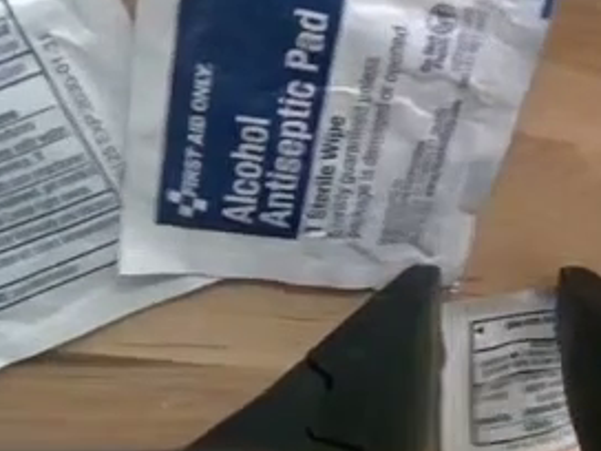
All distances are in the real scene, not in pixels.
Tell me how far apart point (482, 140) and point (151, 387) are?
0.059 metres

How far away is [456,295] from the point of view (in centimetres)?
10.6

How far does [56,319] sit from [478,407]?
6.5 centimetres

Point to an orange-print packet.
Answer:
(513, 434)

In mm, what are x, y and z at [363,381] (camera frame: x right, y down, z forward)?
(6, 15, 71)

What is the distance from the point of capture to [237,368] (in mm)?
109

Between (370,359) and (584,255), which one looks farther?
(584,255)

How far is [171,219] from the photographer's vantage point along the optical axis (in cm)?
9.6

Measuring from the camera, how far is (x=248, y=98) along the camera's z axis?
0.090 metres

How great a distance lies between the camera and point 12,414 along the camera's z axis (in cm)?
11.0

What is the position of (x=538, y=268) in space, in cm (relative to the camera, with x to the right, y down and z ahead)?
(3.6, 0.7, 10.5)

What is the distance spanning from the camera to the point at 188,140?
91 mm

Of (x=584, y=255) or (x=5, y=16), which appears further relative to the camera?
(x=584, y=255)

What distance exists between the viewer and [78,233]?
97 mm

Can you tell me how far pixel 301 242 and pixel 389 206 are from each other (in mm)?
13

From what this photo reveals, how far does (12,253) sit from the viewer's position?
0.098 m

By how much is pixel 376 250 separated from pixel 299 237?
11 mm
